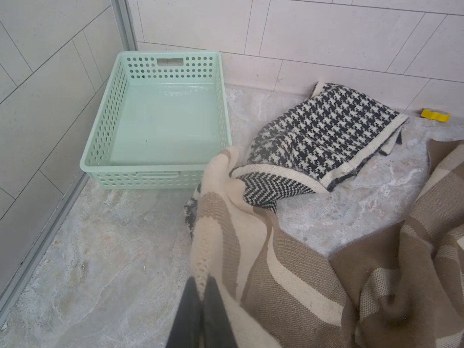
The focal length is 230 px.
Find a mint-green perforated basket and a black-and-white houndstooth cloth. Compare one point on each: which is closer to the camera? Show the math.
Mint-green perforated basket: at (97, 124), depth ≈ 41.4 cm
Black-and-white houndstooth cloth: at (325, 131), depth ≈ 49.2 cm
Comparison: 41.4 < 49.2
Closer: mint-green perforated basket
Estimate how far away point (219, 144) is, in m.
0.482
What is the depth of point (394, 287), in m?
0.300
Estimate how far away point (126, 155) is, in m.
0.467
